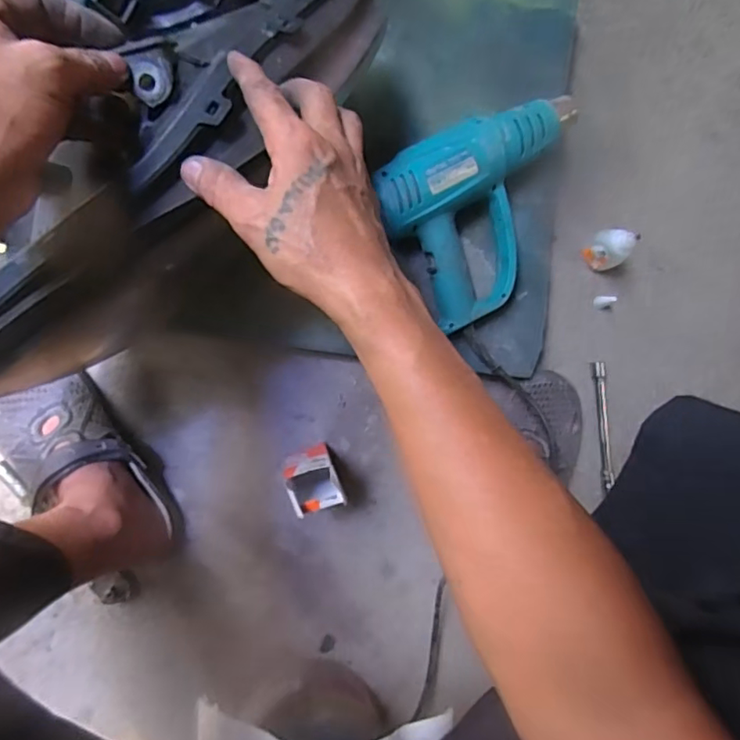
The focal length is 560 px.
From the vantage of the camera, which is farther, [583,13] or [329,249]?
[583,13]

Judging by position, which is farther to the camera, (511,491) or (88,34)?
(88,34)

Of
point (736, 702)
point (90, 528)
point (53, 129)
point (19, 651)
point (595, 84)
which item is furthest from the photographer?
point (595, 84)

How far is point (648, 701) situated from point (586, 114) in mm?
647

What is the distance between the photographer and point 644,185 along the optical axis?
2.217ft

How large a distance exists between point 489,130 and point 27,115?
42.3 centimetres

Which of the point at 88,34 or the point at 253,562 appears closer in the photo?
the point at 88,34

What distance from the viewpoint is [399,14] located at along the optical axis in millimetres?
602

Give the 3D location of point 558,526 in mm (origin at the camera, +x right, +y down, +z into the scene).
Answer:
(86, 72, 256)

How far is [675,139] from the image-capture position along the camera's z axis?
68.5 cm

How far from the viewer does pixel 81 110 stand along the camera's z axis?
33.7cm

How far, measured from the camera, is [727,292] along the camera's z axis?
694 millimetres

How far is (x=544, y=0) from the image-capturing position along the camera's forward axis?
612 mm

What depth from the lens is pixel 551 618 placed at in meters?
0.248

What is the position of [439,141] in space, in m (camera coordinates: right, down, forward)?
(0.068, -0.224, 0.547)

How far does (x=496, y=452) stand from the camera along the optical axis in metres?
0.271

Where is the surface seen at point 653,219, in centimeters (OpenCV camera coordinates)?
(34.5, -18.3, 67.8)

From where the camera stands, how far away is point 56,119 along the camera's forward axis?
276 millimetres

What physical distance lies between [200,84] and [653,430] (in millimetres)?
394

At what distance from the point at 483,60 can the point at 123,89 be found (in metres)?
0.419

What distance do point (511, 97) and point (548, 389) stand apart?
32.0cm

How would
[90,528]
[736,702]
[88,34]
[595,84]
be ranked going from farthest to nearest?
[595,84], [90,528], [88,34], [736,702]

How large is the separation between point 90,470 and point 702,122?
0.804m
